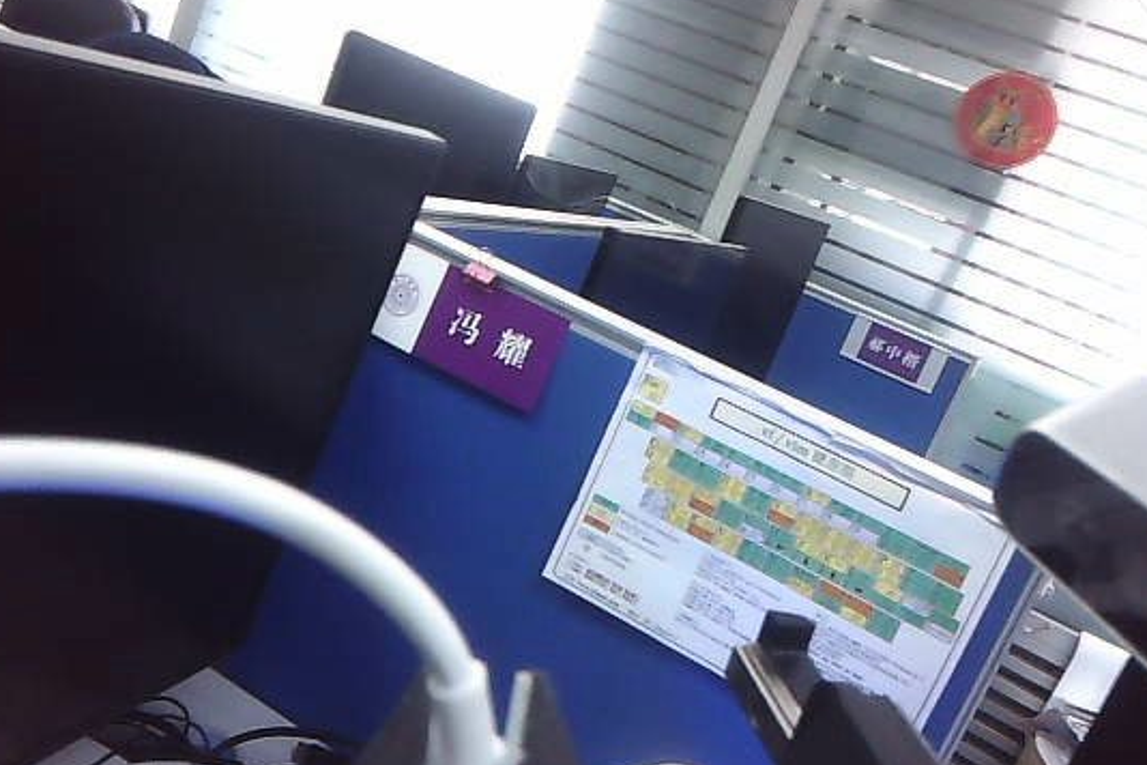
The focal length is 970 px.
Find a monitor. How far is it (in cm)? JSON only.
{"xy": [381, 80], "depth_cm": 131.5}
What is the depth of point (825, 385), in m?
1.85
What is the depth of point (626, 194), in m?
2.08
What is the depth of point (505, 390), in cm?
78.5
